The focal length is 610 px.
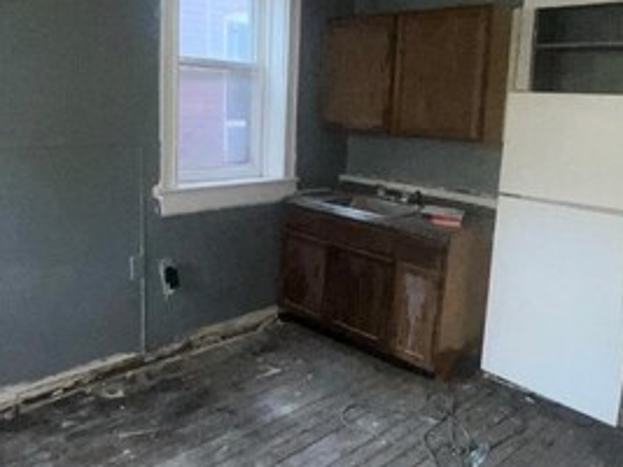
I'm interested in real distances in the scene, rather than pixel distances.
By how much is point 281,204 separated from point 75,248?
4.64 feet

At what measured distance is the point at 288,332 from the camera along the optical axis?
3.89 m

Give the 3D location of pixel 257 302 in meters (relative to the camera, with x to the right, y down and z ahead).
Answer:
(-0.37, 0.43, 3.91)

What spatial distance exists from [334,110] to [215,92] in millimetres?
819

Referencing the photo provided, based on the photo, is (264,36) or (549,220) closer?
(549,220)

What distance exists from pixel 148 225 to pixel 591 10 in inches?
102

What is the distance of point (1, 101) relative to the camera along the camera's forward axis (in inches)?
98.2

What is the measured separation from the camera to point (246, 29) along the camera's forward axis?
12.1ft

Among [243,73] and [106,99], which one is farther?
[243,73]

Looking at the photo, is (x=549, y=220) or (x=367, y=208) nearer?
(x=549, y=220)

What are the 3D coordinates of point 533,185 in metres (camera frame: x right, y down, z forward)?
(1.07, -0.25, 3.05)

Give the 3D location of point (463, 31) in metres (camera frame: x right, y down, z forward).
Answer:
(0.82, -1.12, 3.34)

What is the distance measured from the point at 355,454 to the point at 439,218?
1.39 m

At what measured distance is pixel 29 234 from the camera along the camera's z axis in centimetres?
270

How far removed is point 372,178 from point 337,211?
67 centimetres

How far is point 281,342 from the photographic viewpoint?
3.74 meters

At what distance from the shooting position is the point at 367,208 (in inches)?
149

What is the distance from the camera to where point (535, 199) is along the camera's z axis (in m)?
3.06

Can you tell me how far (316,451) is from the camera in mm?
2635

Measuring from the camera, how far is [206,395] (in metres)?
3.03

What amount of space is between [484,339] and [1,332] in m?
2.43
